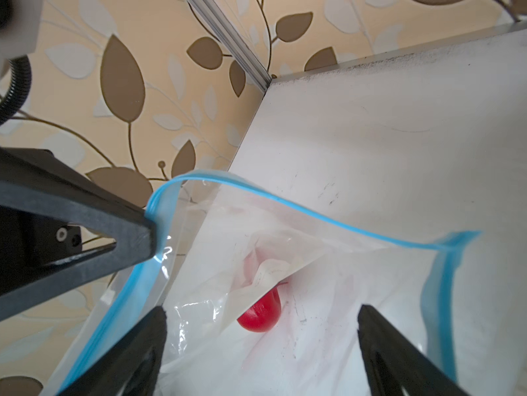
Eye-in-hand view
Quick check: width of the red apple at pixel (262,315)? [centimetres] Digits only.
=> 3.7
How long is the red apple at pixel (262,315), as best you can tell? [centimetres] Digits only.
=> 5.4
